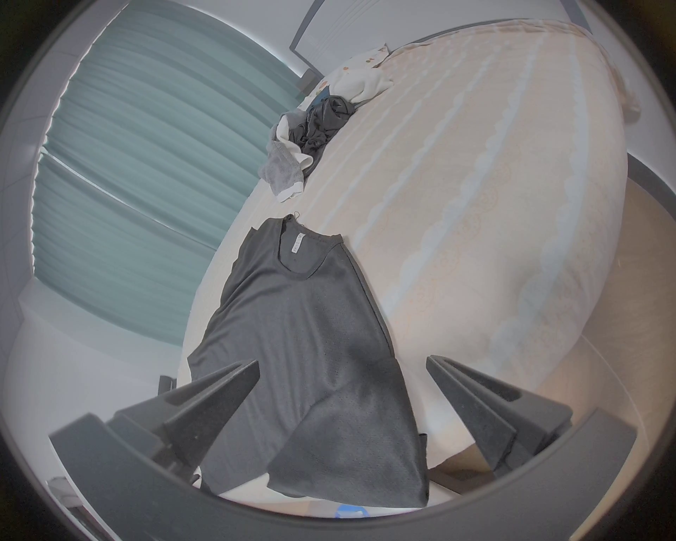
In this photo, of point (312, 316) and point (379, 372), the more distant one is point (312, 316).
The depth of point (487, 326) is 8 cm.
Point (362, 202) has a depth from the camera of 21 cm.
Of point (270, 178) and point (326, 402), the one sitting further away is point (270, 178).
